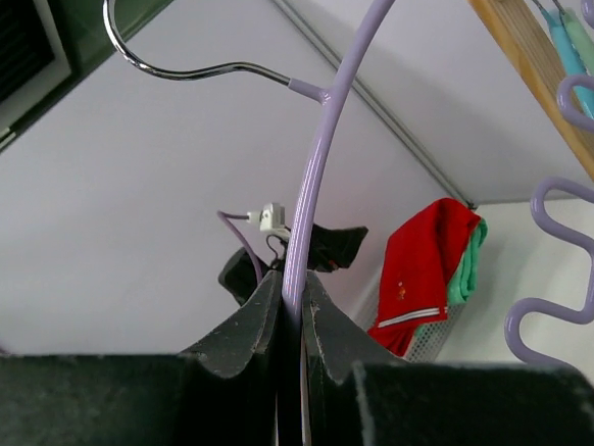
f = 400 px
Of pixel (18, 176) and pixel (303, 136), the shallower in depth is pixel (18, 176).
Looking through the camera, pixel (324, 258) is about 66 cm away.
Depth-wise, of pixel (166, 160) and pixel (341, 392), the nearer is pixel (341, 392).
